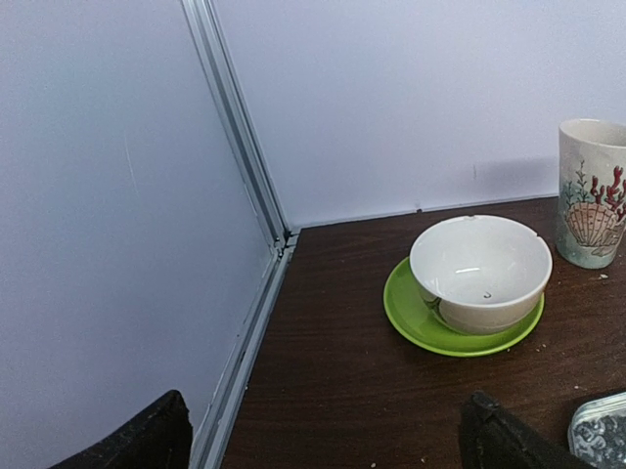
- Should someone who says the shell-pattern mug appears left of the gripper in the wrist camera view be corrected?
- Yes
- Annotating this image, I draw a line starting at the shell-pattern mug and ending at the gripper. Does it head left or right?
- Left
